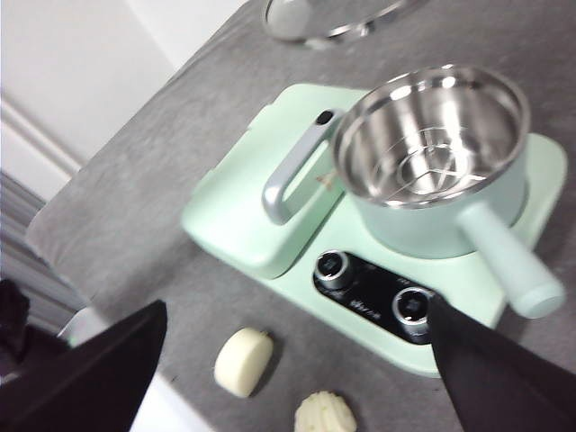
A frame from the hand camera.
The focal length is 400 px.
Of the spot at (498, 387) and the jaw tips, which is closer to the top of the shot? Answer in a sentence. The jaw tips are nearer the top of the shot than the spot at (498, 387).
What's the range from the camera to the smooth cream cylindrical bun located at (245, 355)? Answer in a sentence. The smooth cream cylindrical bun located at (245, 355) lies at roughly 39.8 centimetres from the camera.
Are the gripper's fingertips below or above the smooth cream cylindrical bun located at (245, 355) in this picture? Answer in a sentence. In the picture, the gripper's fingertips are above the smooth cream cylindrical bun located at (245, 355).
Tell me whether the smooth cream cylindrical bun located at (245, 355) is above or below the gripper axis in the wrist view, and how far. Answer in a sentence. The tool-frame vertical offset from the gripper line to the smooth cream cylindrical bun located at (245, 355) comes out to 20.0 centimetres down.
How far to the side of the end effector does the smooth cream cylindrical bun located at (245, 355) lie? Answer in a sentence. The lateral offset of the smooth cream cylindrical bun located at (245, 355) from the gripper fingertips is 4.9 centimetres left.
